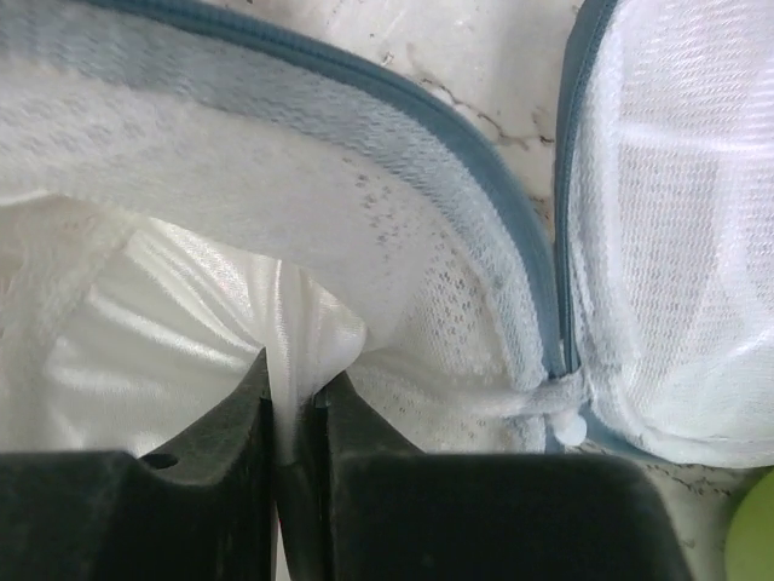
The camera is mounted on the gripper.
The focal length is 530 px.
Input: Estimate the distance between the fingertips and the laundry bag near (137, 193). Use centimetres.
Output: 6.3 cm
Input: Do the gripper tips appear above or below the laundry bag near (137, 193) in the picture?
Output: below
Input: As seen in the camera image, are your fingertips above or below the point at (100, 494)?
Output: above
